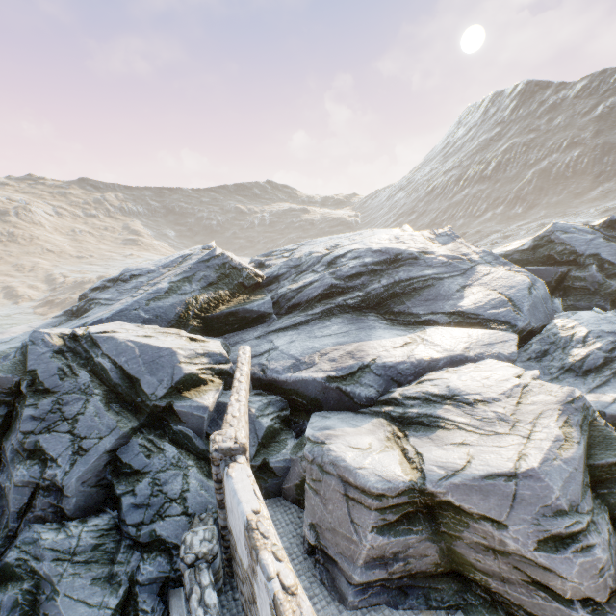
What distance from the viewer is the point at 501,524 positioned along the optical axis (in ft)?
17.6

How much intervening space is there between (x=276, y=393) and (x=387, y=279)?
26.4 feet

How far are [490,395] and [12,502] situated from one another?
11463 mm

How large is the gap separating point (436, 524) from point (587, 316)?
41.3 feet

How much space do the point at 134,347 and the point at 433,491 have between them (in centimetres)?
865

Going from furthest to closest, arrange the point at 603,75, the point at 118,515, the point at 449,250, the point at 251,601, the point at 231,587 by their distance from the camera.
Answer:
the point at 603,75
the point at 449,250
the point at 118,515
the point at 231,587
the point at 251,601

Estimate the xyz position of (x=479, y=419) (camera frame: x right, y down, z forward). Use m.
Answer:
(4.00, 2.59, 7.17)

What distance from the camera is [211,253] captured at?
1559cm

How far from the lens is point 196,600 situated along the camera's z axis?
549 cm

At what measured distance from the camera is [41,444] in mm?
7266

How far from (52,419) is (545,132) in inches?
4229

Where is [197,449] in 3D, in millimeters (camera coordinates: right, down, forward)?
(-2988, 3823, 8352)

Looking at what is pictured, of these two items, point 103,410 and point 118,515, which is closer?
point 118,515

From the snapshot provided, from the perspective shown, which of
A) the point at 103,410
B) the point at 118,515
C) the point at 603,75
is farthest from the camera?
the point at 603,75

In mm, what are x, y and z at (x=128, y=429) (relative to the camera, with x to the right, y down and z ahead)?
(-4594, 3116, 7883)

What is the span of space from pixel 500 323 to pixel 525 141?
93873mm

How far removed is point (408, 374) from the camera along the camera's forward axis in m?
9.94

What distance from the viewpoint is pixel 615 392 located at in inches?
396

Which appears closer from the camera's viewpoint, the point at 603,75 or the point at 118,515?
the point at 118,515

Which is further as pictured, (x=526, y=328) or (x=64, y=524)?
(x=526, y=328)

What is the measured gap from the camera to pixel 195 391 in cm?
917

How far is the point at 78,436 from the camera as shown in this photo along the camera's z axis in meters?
7.46

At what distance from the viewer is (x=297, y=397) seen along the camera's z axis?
1043cm
